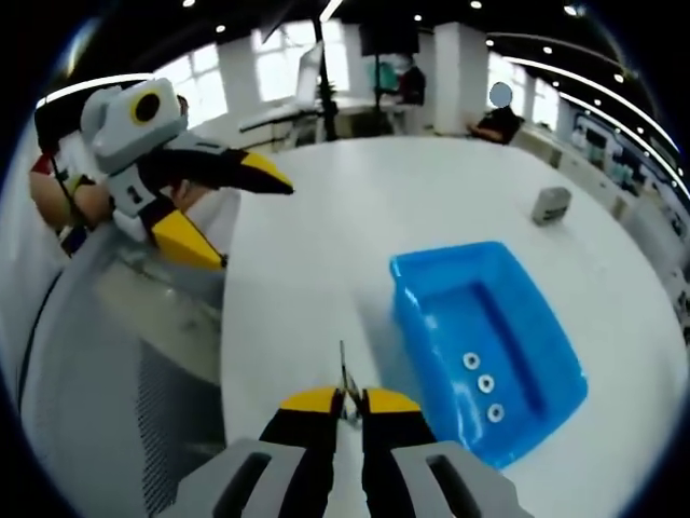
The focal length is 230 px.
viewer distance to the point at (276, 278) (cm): 24
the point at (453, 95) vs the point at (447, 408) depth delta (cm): 226
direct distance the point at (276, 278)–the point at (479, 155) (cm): 67
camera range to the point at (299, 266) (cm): 25
